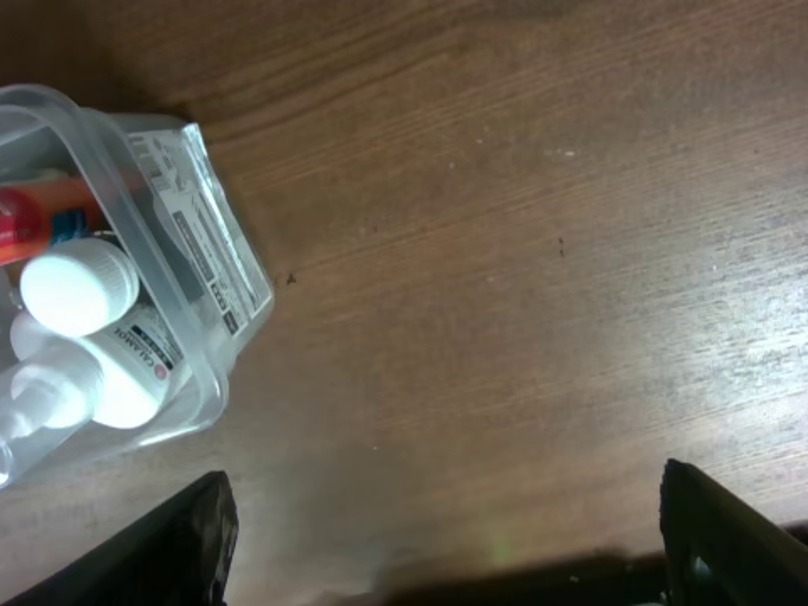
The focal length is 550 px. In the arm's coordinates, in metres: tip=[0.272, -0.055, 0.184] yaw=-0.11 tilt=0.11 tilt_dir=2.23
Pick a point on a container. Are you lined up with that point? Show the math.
Container: pixel (21, 133)
Where the gripper would land: (458, 239)
Offset right in the picture: about -0.154 m
Offset up in the picture: about 0.054 m
Picture right, in the arm's axes = (cos(yaw), sin(yaw)) = (cos(-0.11), sin(-0.11)) = (0.994, -0.110)
Picture up, in the arm's axes = (-sin(yaw), cos(yaw)) = (0.110, 0.994)
Move = offset right * picture right + offset up * picture up = -0.154 * (0.994, -0.110) + 0.054 * (0.110, 0.994) = (-0.147, 0.071) m
New position = tip + move = (0.272, -0.055) + (-0.147, 0.071) = (0.125, 0.016) m
Length of the move = sqrt((-0.147)^2 + 0.071^2) = 0.163 m
Lined up (within 0.02 m)? 0.163 >= 0.02, so no
